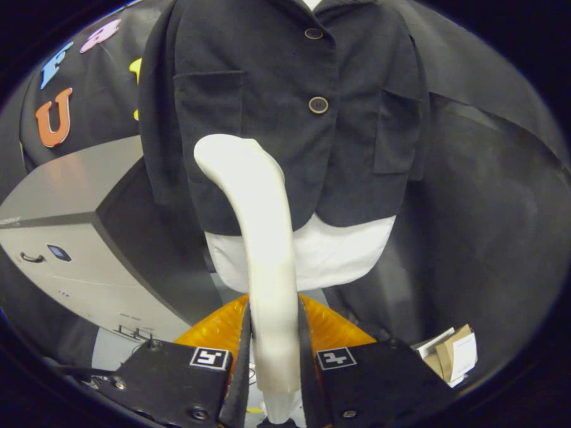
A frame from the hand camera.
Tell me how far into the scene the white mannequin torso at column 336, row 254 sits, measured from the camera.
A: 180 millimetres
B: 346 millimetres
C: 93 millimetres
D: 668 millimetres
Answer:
B
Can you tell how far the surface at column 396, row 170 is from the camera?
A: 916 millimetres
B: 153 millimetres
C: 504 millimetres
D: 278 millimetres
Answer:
D
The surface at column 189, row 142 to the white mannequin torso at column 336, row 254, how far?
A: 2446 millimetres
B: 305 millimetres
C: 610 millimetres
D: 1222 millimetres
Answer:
B
